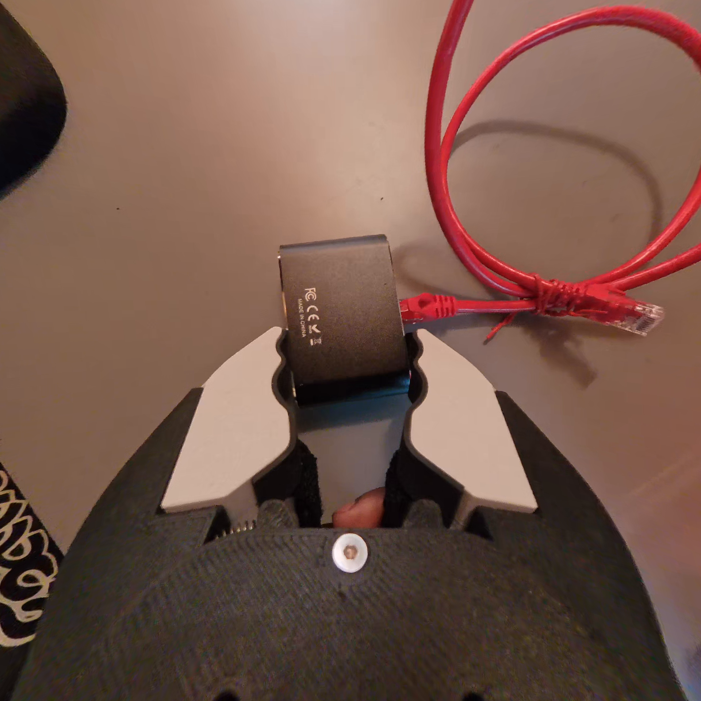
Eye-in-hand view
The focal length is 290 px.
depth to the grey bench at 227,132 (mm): 160
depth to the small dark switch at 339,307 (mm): 132
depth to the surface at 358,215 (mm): 159
